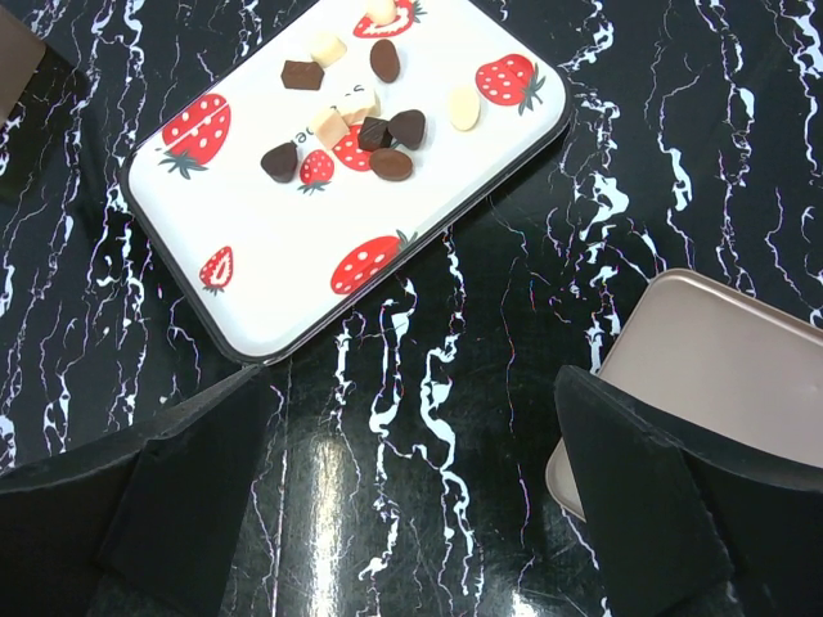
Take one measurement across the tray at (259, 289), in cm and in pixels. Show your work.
Physical size ≈ 35.7 cm
Edge pixels: (176, 281), (495, 22)
Size in the image = √((495 - 176)² + (281 - 22)²) = 411 px
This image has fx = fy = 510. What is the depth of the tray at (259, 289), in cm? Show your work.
Distance from the camera = focal length · physical size / size in the image = 510 · 35.7 / 411 = 44.3 cm
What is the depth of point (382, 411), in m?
0.38
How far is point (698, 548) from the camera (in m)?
0.07
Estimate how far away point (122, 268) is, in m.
0.46
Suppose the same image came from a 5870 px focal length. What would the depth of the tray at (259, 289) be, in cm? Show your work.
Distance from the camera = focal length · physical size / size in the image = 5870 · 35.7 / 411 = 509.9 cm
